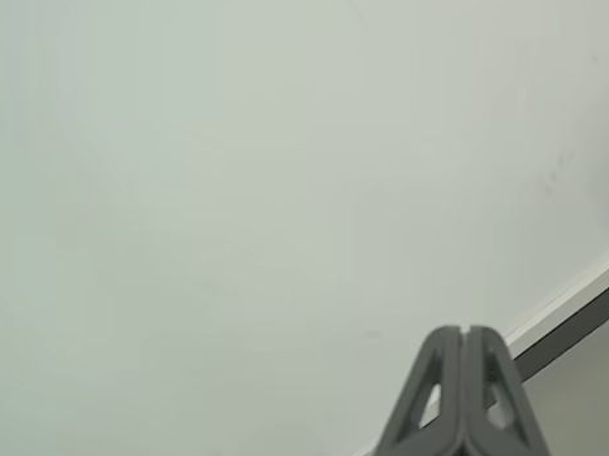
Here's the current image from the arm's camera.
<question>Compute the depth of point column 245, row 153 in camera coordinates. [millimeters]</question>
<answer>691 mm</answer>
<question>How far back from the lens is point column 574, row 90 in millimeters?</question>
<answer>628 mm</answer>
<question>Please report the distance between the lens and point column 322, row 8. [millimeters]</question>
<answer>622 mm</answer>
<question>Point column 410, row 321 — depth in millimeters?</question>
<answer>764 mm</answer>
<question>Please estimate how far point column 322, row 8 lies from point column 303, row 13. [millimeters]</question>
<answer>17 mm</answer>
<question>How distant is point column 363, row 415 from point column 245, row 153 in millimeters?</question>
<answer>372 mm</answer>
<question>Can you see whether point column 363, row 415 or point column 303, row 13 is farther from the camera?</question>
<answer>point column 363, row 415</answer>
